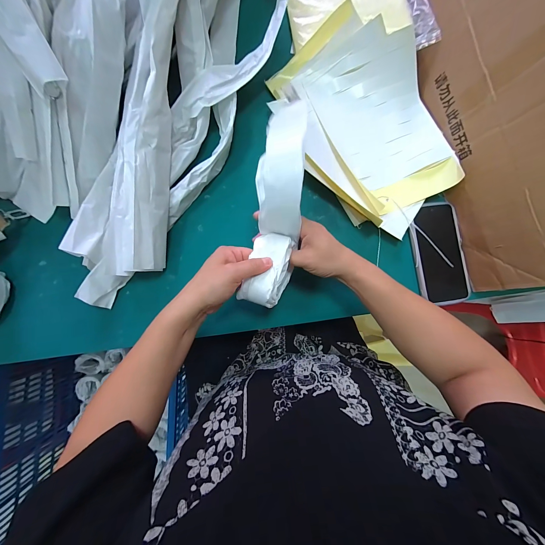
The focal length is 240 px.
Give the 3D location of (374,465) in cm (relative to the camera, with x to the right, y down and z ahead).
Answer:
(7.7, 14.5, 18.4)

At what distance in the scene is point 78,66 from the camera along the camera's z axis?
0.310 metres

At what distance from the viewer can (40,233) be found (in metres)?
0.384

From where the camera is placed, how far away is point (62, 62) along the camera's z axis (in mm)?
303

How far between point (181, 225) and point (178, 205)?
0.035m

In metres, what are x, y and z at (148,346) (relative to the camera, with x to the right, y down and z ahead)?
(-0.141, 0.084, 0.279)

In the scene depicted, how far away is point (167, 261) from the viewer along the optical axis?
38.8cm

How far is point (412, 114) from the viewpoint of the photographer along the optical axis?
0.436 m

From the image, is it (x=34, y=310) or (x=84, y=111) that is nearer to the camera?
(x=84, y=111)

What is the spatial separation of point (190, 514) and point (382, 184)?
0.485 m

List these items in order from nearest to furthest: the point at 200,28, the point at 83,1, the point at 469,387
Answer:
the point at 469,387
the point at 83,1
the point at 200,28

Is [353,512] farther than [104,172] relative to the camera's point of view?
No

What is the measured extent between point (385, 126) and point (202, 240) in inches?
15.00

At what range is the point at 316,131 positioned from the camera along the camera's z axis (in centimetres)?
42.6

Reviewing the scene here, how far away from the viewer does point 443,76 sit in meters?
0.404

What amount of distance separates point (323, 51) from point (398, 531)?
0.610 m

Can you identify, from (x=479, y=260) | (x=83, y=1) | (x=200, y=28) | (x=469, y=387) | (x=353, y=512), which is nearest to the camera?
(x=353, y=512)

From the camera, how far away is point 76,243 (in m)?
0.333

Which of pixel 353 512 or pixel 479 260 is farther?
pixel 479 260

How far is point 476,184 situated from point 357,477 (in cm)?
44.3

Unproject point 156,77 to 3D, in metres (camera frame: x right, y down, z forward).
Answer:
(-0.154, -0.260, 0.326)

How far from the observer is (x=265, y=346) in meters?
0.467

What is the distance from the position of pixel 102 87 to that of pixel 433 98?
0.519 m
